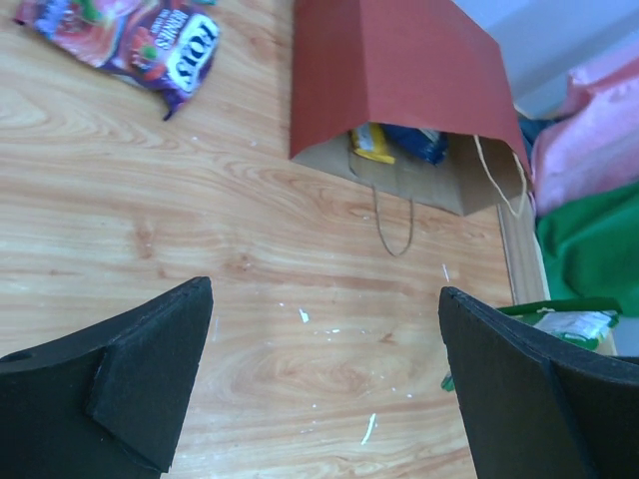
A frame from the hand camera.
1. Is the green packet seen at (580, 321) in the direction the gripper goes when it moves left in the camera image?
No
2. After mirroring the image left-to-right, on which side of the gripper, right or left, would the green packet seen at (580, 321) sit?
Left
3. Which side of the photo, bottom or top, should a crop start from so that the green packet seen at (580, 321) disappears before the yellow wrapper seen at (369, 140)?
Bottom
